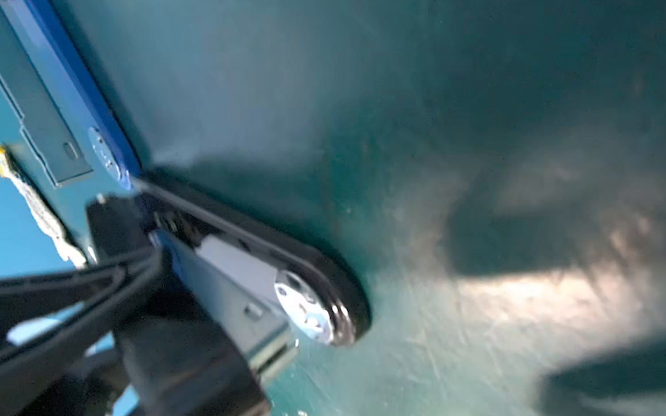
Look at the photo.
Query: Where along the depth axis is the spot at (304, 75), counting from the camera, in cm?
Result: 10.0
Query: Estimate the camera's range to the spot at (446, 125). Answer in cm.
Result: 7.5
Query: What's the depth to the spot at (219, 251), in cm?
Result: 16.9
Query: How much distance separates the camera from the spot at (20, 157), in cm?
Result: 58.8
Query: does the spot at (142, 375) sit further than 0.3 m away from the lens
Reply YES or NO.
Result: NO
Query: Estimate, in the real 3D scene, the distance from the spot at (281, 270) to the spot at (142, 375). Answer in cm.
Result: 4.7
